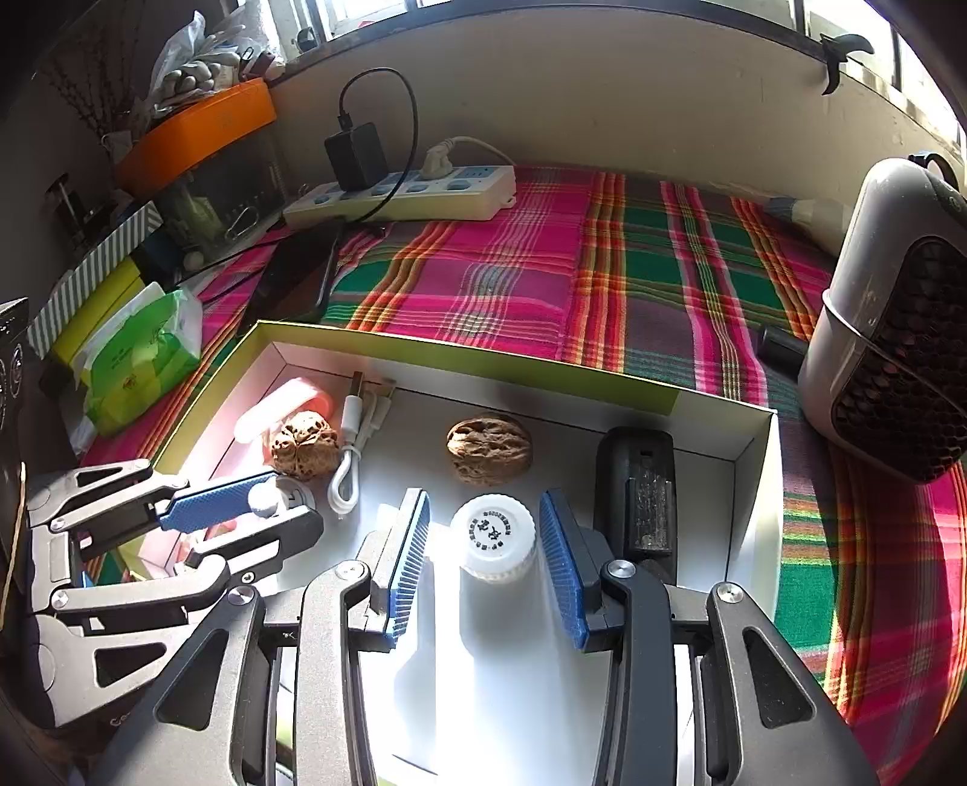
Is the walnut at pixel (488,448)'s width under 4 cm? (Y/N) Y.
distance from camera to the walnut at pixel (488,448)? 12.2 cm.
